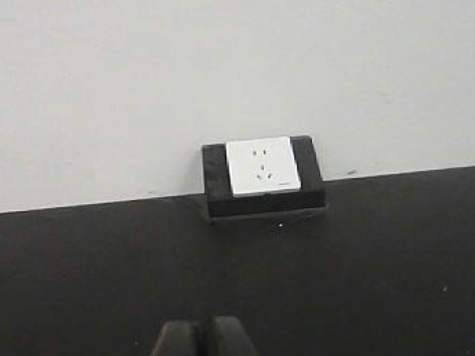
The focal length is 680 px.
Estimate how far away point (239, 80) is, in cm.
87.2
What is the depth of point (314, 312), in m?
0.623
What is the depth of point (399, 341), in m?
0.569
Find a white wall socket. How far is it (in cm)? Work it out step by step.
Location: (263, 166)
Edge pixels: (228, 169), (295, 162)
Span in pixels = sqrt((295 - 228)**2 + (169 - 162)**2) = 67 px
Actual span ~ 8.6 cm
Depth = focal length * actual span / span in pixels = 680 * 8.6 / 67 = 87.3 cm
